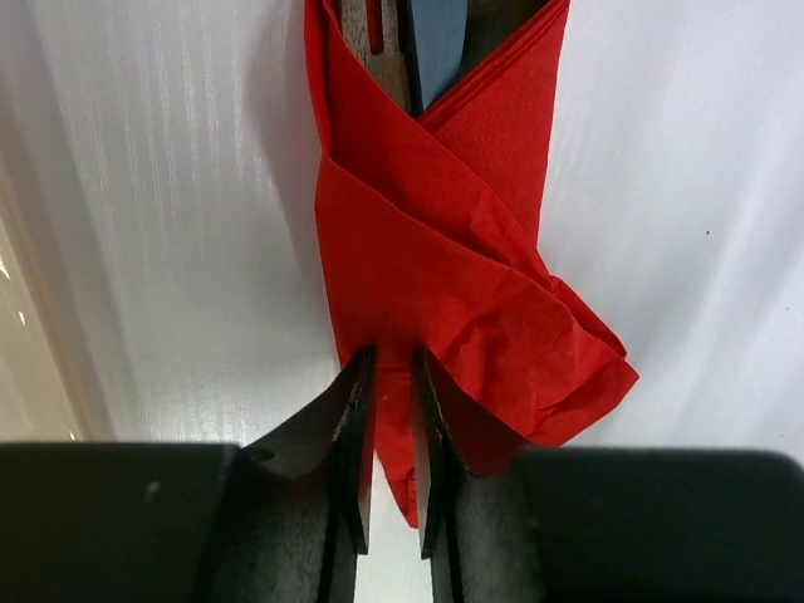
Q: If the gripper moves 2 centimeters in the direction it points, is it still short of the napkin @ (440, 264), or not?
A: no
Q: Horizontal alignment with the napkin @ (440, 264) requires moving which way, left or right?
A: right
